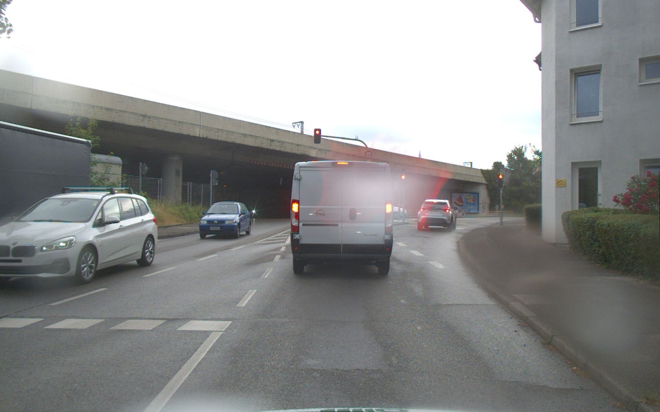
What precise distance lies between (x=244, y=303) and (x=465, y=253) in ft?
27.9

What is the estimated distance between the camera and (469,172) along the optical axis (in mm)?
72764

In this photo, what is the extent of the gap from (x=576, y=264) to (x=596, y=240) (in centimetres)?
78

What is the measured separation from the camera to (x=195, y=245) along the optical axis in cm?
1793

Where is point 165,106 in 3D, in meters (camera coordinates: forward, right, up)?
(37.80, -11.55, 6.23)

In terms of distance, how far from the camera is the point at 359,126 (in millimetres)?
40888

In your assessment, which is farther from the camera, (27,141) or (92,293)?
(27,141)

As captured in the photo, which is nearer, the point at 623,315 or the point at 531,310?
the point at 623,315

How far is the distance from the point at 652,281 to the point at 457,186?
2656 inches

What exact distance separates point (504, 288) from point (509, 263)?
11.0 ft

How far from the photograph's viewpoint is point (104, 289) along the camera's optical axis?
355 inches

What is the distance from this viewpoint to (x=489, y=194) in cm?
7804

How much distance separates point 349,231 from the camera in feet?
35.5

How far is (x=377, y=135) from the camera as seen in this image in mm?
40936

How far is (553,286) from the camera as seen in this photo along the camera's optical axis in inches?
355

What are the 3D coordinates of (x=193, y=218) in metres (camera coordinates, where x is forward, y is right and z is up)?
(32.34, -8.29, -0.89)

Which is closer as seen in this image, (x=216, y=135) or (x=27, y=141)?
(x=27, y=141)

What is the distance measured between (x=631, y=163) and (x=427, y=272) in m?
8.14

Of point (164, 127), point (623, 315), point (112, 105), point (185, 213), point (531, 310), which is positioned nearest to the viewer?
point (623, 315)

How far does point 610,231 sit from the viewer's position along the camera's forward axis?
11.0 m

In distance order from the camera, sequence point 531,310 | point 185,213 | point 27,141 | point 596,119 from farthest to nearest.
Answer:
point 185,213 > point 596,119 > point 27,141 > point 531,310

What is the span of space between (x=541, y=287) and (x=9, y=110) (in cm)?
3266

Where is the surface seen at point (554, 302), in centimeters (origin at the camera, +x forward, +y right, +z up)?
(772, 305, -132)
